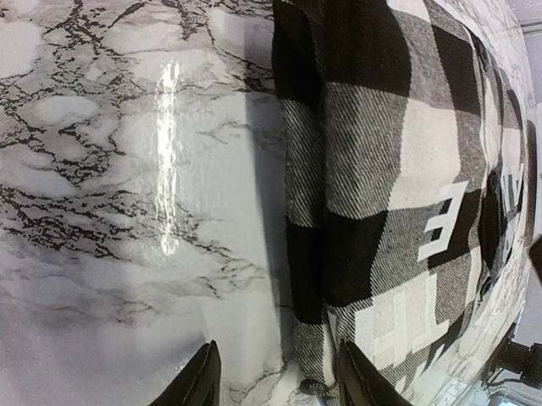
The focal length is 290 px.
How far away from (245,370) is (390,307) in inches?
2.65

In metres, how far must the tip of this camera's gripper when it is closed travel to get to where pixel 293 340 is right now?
0.031

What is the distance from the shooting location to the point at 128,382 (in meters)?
0.085

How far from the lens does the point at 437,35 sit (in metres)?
0.087

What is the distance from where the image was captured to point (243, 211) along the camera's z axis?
0.340 ft

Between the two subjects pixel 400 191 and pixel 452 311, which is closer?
pixel 400 191

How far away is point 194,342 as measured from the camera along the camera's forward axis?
0.321 ft

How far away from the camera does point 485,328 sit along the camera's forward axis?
30.4cm

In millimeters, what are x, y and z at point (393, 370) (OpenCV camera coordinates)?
(52, 72, 105)

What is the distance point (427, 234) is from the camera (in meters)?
0.107

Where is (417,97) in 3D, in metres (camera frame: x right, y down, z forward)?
(0.044, -0.035, 0.077)

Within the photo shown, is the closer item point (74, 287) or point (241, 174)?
point (74, 287)

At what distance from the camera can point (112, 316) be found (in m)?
0.082

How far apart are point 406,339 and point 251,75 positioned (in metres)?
0.127

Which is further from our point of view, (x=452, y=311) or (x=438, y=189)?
(x=452, y=311)

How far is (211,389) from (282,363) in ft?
0.162

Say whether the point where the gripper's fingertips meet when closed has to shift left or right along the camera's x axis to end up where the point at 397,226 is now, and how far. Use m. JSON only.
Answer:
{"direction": "right", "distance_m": 0.041}

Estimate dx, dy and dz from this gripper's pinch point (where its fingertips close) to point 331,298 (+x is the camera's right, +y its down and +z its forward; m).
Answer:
(0.018, -0.022, 0.000)

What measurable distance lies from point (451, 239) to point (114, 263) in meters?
0.142

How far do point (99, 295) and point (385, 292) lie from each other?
0.103 metres

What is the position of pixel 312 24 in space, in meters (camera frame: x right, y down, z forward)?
(0.011, -0.057, 0.075)

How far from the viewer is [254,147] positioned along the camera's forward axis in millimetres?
103

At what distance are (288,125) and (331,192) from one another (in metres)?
0.026

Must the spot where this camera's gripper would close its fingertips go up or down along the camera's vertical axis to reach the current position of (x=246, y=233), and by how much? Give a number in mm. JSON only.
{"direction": "up", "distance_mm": 44}

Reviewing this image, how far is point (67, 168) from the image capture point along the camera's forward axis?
0.071 meters
